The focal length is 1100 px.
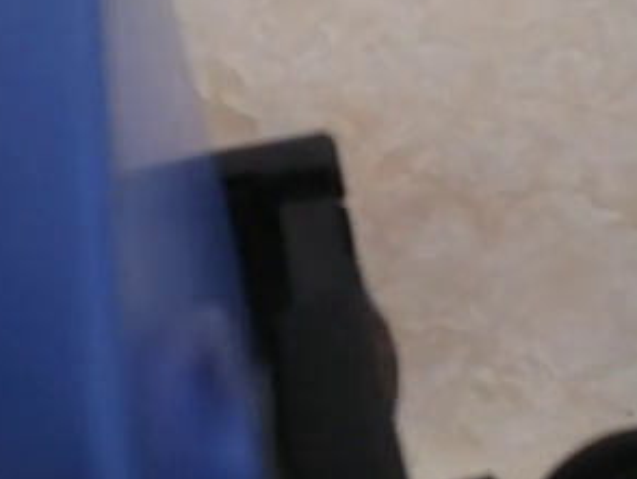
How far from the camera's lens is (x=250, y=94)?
1.625ft

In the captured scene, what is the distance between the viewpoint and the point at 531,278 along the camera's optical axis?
0.416 m

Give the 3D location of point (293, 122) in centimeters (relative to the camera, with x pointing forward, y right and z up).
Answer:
(48.1, -1.1, 5.1)

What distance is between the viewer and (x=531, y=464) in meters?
0.387

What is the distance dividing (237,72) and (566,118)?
0.505 feet

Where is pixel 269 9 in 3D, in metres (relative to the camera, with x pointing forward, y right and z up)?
(0.511, -0.023, 0.107)

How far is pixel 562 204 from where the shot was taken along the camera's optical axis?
1.391 ft

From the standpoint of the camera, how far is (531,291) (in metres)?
0.414

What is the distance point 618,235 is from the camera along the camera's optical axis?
0.411m

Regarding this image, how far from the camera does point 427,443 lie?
0.404 metres

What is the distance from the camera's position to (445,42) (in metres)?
0.472

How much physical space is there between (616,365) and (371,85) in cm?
16.4

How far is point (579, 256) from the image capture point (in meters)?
0.413

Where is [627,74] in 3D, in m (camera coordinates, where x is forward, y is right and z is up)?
(0.437, 0.125, 0.067)
